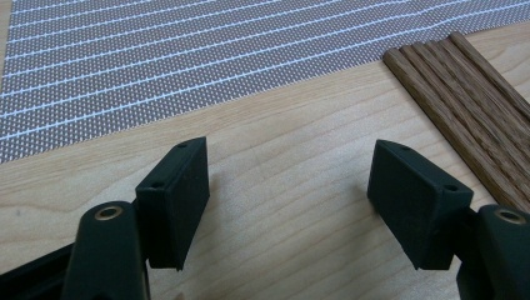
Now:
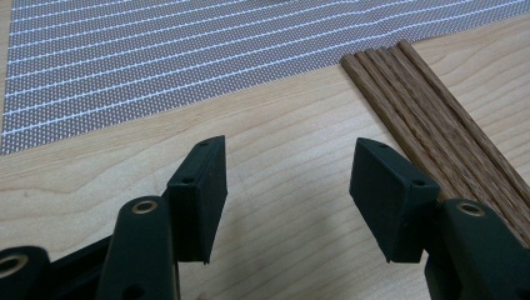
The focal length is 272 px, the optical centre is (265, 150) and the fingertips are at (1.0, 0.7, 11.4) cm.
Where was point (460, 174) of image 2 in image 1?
out of view
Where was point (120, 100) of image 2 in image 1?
[129, 101]
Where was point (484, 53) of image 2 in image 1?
out of view
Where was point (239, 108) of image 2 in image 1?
[267, 110]
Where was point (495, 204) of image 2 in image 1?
out of view
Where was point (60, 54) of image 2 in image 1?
[63, 49]
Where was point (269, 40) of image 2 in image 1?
[298, 33]
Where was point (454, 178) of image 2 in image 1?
out of view
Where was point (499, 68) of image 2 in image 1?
out of view
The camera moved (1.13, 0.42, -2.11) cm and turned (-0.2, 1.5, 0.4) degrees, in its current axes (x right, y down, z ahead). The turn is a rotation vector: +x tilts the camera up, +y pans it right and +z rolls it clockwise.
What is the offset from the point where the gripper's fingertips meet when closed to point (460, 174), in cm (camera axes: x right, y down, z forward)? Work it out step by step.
In image 1: out of view, so can't triangulate
Depth by eye ≈ 12.8 cm
Right of the camera = (x - centre x) * depth / focal length = (460 - 265) * 12.8 / 272 = 9.2 cm
Down from the camera = (y - centre y) * depth / focal length = (174 - 150) * 12.8 / 272 = 1.1 cm
Offset = (right, down, depth) - fingertips = (9.2, 1.1, 12.8) - (1.0, 0.7, 11.4) = (8.2, 0.4, 1.4) cm
Is that point where the fingertips would close? no
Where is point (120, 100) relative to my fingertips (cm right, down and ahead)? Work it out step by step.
In image 1: (129, 101)
Lens distortion: small
Without the rotation = (129, 101) rotated by (0.2, -1.5, -0.4) degrees = (120, 100)
Shift in x = 120 - 120 = 0 px, too small to triangulate
Depth by eye ≈ 14.5 cm
Right of the camera = (x - centre x) * depth / focal length = (120 - 265) * 14.5 / 272 = -7.7 cm
Down from the camera = (y - centre y) * depth / focal length = (100 - 150) * 14.5 / 272 = -2.7 cm
Offset = (right, down, depth) - fingertips = (-7.7, -2.7, 14.5) - (1.0, 0.7, 11.4) = (-8.7, -3.4, 3.1) cm
Is that point where the fingertips would close? no
